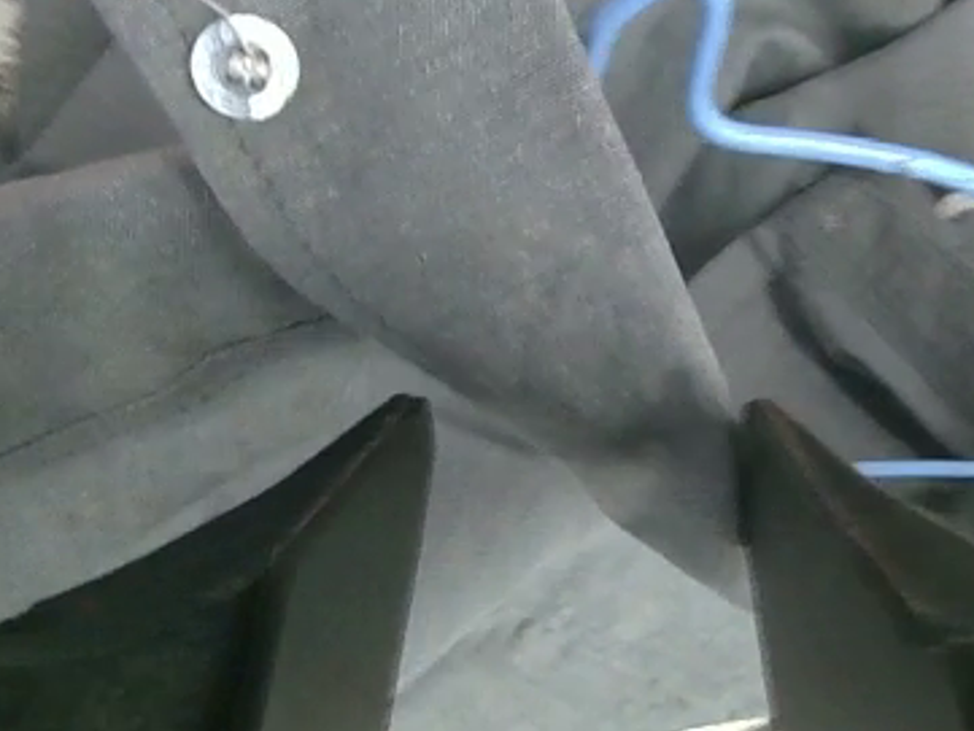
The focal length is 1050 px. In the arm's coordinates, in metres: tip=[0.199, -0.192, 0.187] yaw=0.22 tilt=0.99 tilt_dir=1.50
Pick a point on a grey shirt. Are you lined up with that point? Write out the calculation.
Grey shirt: pixel (39, 341)
Where the gripper would land if lowered straight down: (578, 418)
Error right in the image ≈ -0.072 m
Error up in the image ≈ 0.010 m
Image right, in the arm's axes = (cos(yaw), sin(yaw)) = (cos(0.22), sin(0.22)) = (0.976, 0.218)
Image up, in the arm's axes = (-sin(yaw), cos(yaw)) = (-0.218, 0.976)
Move = error right · image right + error up · image up = -0.072 · (0.976, 0.218) + 0.010 · (-0.218, 0.976) = (-0.072, -0.006) m
Goal = tip + move = (0.199, -0.192) + (-0.072, -0.006) = (0.127, -0.198) m
Length of the move = √((-0.072)² + (-0.006)²) = 0.072 m
Lined up (within 0.02 m)? 0.072 ≥ 0.02, so no
